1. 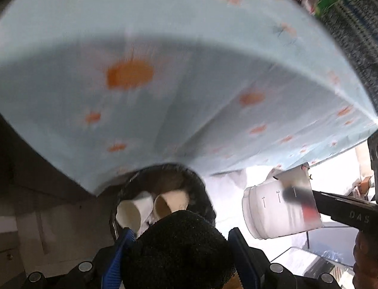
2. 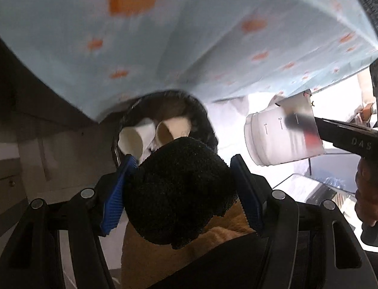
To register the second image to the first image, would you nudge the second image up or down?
down
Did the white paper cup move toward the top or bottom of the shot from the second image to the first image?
bottom
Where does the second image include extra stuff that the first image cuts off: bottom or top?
bottom
